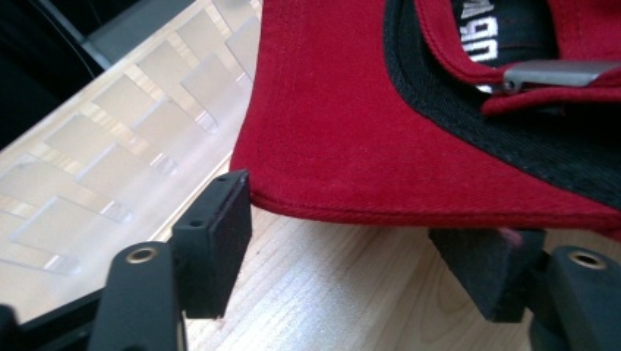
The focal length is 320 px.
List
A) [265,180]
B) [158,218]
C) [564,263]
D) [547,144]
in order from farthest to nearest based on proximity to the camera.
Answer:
[158,218] → [265,180] → [547,144] → [564,263]

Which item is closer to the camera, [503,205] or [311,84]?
[503,205]

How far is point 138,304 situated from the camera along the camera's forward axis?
0.05 m

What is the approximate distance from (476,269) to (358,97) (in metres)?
0.11

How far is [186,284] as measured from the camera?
0.237 feet

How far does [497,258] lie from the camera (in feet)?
0.25

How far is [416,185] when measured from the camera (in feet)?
0.32

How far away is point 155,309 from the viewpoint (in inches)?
2.06

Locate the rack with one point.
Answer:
[131, 132]

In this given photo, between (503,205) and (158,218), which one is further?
(158,218)

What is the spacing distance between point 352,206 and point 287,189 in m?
0.03

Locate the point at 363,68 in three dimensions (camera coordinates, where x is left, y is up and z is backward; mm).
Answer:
(-29, 60, -175)

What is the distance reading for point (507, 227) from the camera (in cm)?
7.8

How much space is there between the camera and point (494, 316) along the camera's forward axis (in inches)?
3.05

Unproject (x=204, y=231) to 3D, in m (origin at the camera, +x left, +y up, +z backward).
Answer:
(0.024, -0.012, -0.071)

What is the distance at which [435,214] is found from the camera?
86mm

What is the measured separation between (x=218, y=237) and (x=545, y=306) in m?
0.07

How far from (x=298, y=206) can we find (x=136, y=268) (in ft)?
0.21
